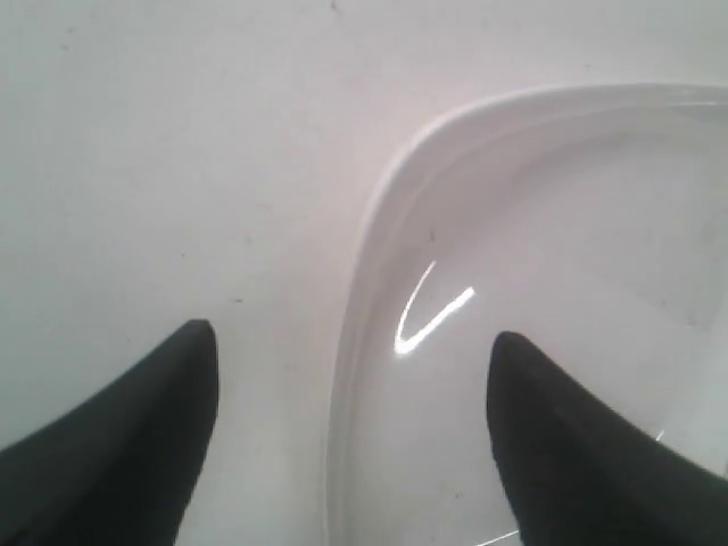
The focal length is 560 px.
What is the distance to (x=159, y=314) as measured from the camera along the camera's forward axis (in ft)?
0.544

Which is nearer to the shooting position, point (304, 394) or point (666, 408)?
point (304, 394)

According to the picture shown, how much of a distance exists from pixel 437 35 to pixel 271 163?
64 mm

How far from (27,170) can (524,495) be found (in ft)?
0.451

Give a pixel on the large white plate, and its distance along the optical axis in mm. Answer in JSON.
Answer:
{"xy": [547, 251], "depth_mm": 221}

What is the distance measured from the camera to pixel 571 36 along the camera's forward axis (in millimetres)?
192

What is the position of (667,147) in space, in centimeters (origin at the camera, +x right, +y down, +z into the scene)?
(12.4, -4.0, 23.0)

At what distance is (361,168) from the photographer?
0.178 m

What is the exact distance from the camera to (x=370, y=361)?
0.679 feet

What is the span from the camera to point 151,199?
6.14 inches

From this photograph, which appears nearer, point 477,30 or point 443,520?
point 477,30

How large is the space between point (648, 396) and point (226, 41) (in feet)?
0.839

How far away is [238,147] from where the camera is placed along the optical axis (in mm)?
161

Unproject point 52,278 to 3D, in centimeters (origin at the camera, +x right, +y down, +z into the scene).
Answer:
(-8.4, 0.9, 15.3)

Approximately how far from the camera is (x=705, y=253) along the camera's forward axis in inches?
10.25

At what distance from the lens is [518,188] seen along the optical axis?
8.08 inches

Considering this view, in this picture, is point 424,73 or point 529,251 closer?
point 424,73
